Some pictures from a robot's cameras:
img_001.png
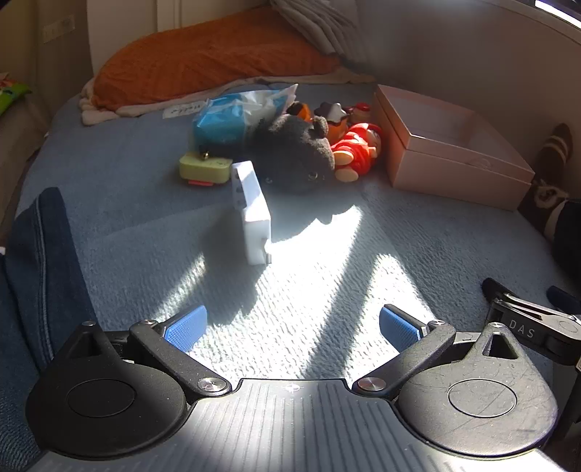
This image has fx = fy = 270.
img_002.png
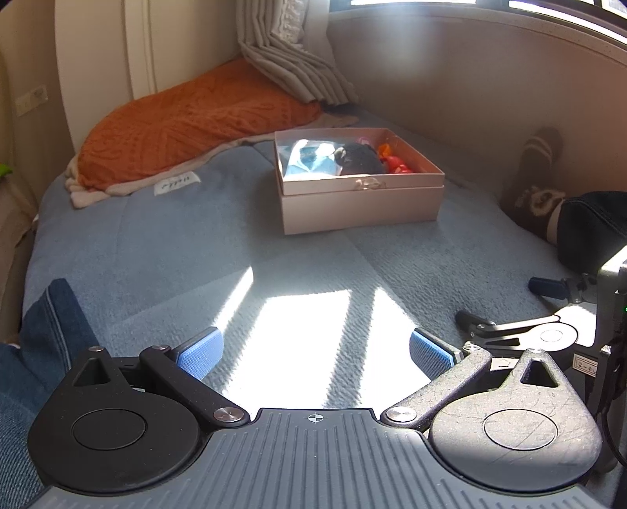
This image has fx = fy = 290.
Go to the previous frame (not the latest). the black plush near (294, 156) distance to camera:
24 cm
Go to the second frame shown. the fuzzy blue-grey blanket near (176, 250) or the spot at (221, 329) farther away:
the fuzzy blue-grey blanket near (176, 250)
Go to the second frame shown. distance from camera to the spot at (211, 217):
37 cm
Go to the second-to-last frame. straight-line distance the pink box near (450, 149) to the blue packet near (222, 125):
24 cm
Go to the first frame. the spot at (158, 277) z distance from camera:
18 cm
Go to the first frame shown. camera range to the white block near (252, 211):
18 cm
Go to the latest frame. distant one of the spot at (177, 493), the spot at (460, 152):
the spot at (460, 152)
